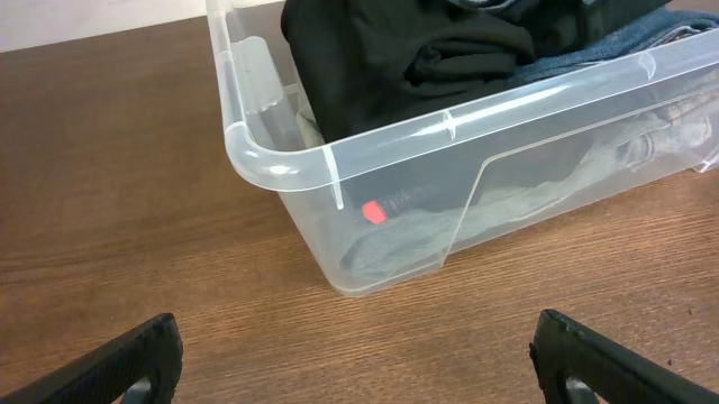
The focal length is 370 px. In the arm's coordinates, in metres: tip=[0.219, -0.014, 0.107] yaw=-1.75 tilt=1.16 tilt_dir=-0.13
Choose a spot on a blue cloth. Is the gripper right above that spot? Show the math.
Blue cloth: pixel (665, 26)
Where the gripper would land: below the picture
Gap right in the picture ≈ 0.173 m
Gap up in the picture ≈ 0.178 m
Picture right, in the arm's axes = (cos(yaw), sin(yaw)) = (cos(-1.75), sin(-1.75)) = (-0.178, -0.984)
Picture up, in the arm's axes = (-sin(yaw), cos(yaw)) = (0.984, -0.178)
Move = gap right · picture right + gap up · picture up = 0.173 · (-0.178, -0.984) + 0.178 · (0.984, -0.178) = (0.144, -0.202) m
Target = tip + move = (0.219, -0.014) + (0.144, -0.202) = (0.363, -0.216) m
Distance to move = √(0.144² + (-0.202)²) = 0.248 m
Lined up (within 0.02 m)? 0.248 ≥ 0.02, so no
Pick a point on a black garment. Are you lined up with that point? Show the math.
Black garment: pixel (400, 57)
Where the gripper would land: below the picture
Gap right in the picture ≈ 0.019 m
Gap up in the picture ≈ 0.152 m
Picture right, in the arm's axes = (cos(yaw), sin(yaw)) = (cos(-1.75), sin(-1.75)) = (-0.178, -0.984)
Picture up, in the arm's axes = (-sin(yaw), cos(yaw)) = (0.984, -0.178)
Move = gap right · picture right + gap up · picture up = 0.019 · (-0.178, -0.984) + 0.152 · (0.984, -0.178) = (0.146, -0.046) m
Target = tip + move = (0.219, -0.014) + (0.146, -0.046) = (0.365, -0.060) m
Distance to move = √(0.146² + (-0.046)²) = 0.153 m
Lined up (within 0.02 m)? 0.153 ≥ 0.02, so no
